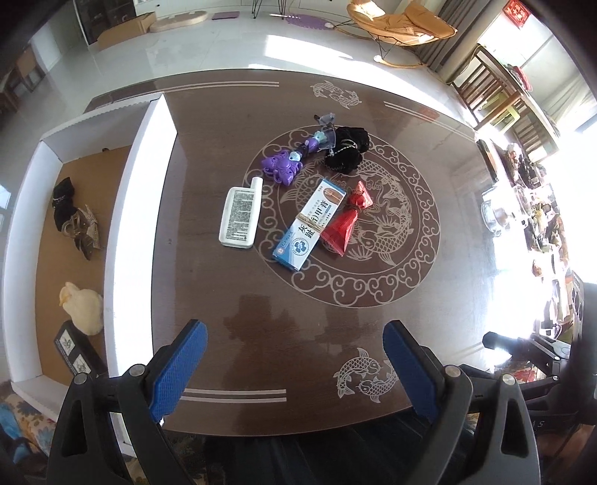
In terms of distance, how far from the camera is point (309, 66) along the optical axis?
1.403ft

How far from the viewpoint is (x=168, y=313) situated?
0.923 ft

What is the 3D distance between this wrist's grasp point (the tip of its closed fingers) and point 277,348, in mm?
188

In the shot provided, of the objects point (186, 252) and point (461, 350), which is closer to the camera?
point (186, 252)

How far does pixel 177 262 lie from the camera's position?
0.30 meters

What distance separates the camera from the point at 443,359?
33.1cm

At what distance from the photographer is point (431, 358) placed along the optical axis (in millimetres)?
74

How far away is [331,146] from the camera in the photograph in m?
0.32

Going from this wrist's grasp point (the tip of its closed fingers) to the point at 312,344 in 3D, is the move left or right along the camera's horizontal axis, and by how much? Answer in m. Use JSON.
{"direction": "right", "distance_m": 0.029}

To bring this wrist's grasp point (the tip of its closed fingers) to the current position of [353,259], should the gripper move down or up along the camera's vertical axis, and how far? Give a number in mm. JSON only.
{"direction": "up", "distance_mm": 35}

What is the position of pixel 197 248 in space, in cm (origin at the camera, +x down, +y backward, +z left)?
(-1.5, -30.5, 13.3)

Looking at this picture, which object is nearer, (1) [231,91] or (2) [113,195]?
(2) [113,195]

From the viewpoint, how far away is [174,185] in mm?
317

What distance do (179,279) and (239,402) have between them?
0.632ft

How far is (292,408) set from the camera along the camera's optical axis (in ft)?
0.92

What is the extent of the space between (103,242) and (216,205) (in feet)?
0.66

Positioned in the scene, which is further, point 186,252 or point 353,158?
point 353,158

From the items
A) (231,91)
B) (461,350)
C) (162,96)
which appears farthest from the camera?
(231,91)

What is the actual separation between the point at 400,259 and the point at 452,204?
215 mm

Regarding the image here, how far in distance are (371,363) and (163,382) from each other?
0.32 meters

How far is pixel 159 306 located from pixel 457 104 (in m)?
2.57

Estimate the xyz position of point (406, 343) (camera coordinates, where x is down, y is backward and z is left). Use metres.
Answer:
(0.037, -0.087, -0.050)

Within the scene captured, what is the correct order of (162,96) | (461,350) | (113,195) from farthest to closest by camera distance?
(461,350), (113,195), (162,96)

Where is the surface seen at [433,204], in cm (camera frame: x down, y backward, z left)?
(-11.0, -39.0, -28.4)

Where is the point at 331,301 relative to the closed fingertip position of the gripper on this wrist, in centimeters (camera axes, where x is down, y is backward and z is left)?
(2.6, -19.0, -5.7)

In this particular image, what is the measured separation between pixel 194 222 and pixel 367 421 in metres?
0.41

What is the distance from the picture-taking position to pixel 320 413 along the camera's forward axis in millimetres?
285
